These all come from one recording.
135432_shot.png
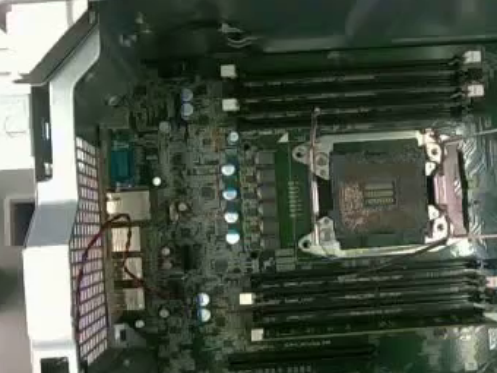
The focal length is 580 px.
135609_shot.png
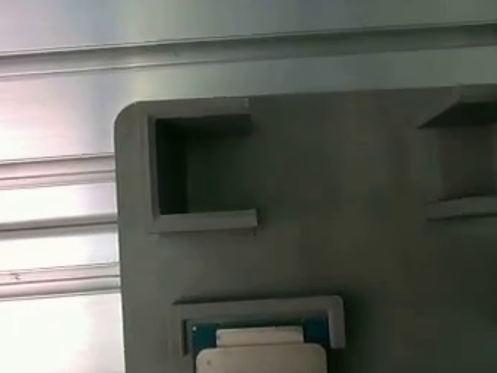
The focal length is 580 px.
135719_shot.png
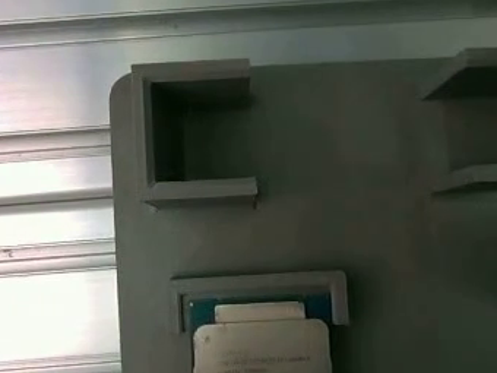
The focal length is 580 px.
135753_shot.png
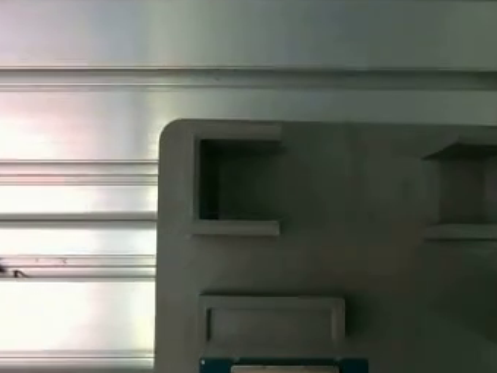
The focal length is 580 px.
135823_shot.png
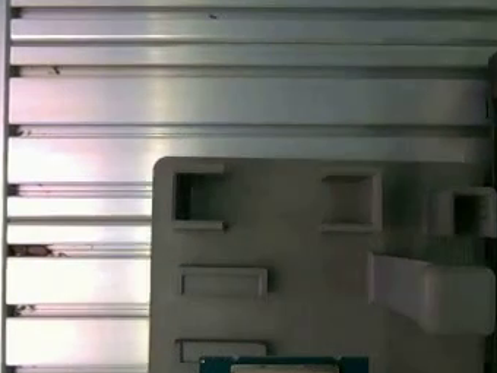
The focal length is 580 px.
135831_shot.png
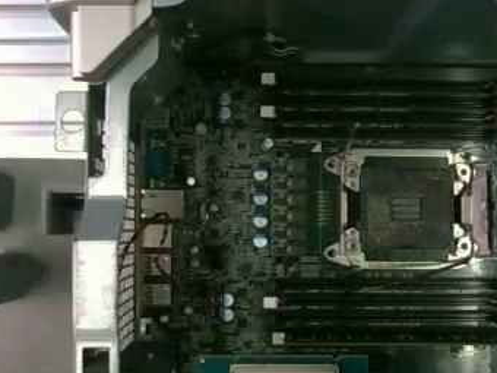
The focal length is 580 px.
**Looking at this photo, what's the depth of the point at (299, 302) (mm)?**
358 millimetres

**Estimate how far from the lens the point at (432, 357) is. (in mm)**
359 millimetres

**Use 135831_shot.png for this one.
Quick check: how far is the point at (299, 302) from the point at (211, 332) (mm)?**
58 millimetres

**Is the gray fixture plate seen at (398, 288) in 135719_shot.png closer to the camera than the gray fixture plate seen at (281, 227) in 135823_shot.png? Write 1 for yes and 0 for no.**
1

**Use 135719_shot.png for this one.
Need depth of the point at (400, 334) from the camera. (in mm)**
195 millimetres

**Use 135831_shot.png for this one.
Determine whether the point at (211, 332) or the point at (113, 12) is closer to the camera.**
the point at (113, 12)

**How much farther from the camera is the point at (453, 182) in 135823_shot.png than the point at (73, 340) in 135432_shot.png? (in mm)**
177 millimetres

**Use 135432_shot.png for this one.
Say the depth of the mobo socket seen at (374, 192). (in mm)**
358 millimetres

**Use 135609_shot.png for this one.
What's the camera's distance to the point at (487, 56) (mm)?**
216 millimetres

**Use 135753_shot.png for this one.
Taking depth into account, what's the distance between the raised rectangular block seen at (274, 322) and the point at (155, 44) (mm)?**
126 millimetres

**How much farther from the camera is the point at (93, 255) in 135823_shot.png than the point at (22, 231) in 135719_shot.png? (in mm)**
178 millimetres

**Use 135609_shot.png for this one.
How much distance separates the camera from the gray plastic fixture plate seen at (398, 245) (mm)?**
204 millimetres

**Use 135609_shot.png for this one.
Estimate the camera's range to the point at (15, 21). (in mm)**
214 millimetres

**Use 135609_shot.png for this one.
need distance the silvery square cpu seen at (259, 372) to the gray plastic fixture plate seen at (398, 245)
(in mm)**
66 millimetres

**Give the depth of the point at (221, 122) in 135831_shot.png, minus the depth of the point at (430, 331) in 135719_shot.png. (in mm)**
173 millimetres

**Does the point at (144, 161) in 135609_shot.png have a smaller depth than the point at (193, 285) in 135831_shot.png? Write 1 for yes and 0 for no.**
1

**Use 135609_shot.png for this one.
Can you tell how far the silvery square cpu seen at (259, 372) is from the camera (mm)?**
186 millimetres

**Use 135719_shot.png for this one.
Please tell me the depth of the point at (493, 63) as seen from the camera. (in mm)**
165 millimetres

